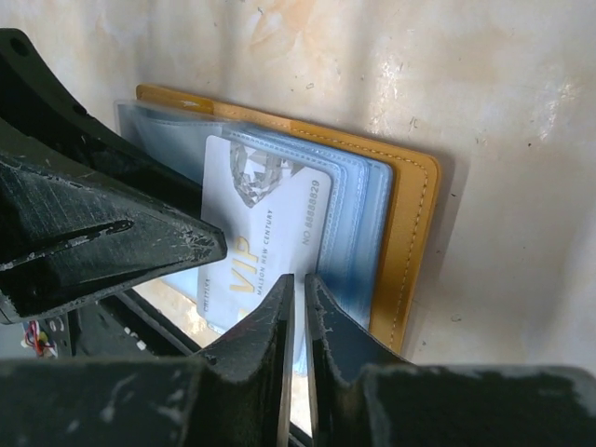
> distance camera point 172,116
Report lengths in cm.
17.4
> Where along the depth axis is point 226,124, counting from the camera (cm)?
15.5
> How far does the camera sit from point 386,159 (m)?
0.124
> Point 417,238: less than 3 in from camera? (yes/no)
no
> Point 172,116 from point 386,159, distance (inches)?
3.9
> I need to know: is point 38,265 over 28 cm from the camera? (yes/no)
no
